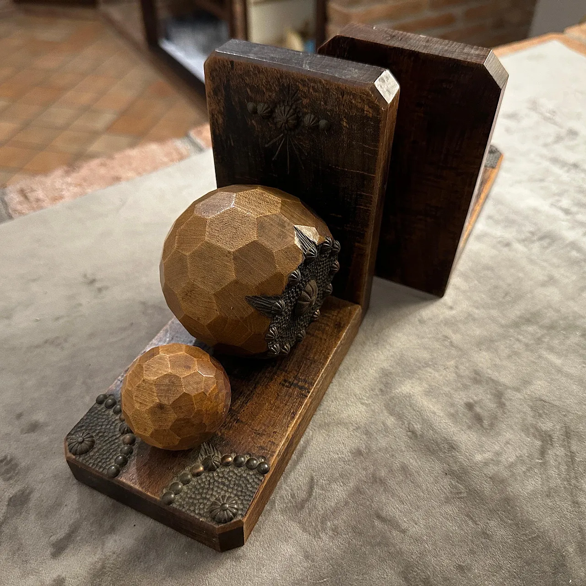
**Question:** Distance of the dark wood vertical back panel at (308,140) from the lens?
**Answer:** Around 42.2 centimetres.

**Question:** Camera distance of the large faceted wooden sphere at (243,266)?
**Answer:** Around 39.1 centimetres.

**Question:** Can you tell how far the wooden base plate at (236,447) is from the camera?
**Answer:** Around 40.5 centimetres.

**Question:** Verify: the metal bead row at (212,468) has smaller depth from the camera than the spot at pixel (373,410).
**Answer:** Yep.

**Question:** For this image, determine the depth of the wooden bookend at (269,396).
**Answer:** Around 42.6 centimetres.

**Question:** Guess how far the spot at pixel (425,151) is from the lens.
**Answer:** Around 46.0 centimetres.

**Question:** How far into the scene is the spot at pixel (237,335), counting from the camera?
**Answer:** Around 40.7 centimetres.

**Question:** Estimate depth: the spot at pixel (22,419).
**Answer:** Around 45.2 centimetres.

